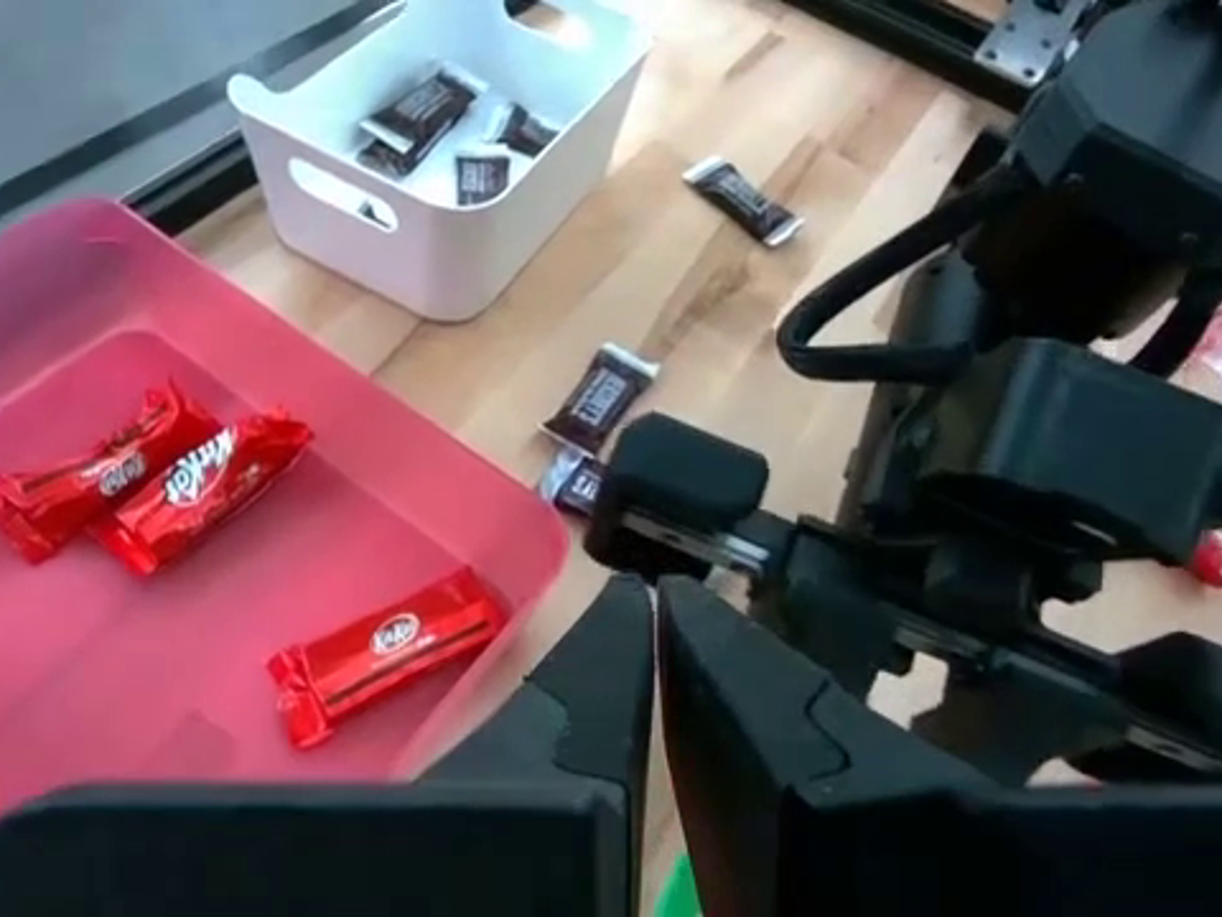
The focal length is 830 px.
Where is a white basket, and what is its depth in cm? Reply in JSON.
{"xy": [439, 258], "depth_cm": 36.9}
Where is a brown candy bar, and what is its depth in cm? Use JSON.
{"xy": [619, 373], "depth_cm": 40.9}
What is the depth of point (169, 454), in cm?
33.0
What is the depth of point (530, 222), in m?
0.41
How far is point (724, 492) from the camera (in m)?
0.20
